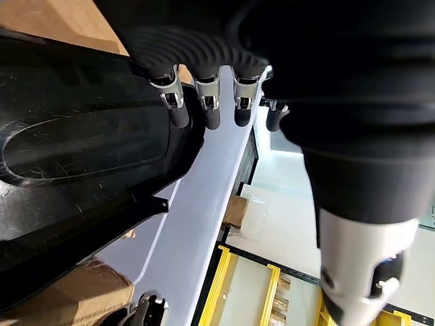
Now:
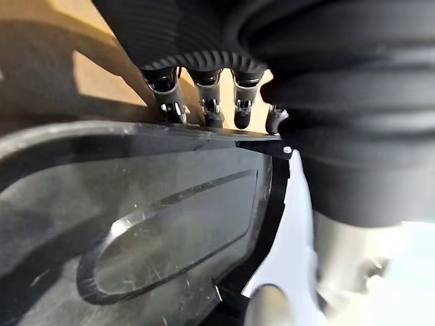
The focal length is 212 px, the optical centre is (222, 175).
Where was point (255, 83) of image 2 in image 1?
on the gripper
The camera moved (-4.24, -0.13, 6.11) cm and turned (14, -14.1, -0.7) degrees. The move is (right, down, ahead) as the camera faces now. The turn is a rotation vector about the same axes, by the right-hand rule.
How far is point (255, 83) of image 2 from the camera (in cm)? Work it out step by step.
Same point in image 1: it moves with the camera, so can't triangulate
Estimated depth ≈ 12.5 cm
